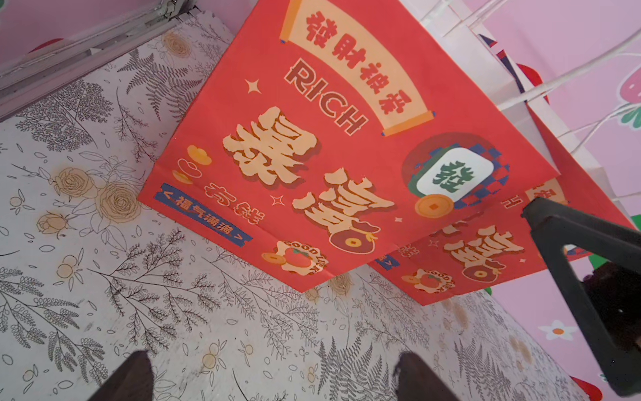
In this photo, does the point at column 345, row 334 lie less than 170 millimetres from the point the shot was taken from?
no
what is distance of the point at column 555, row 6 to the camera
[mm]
Around 417 millimetres.
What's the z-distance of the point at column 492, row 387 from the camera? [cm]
Around 56.4 centimetres.
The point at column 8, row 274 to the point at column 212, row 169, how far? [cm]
Around 15.9 centimetres, point to point.
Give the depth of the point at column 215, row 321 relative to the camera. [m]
Around 0.309 metres.
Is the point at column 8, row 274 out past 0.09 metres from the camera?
yes
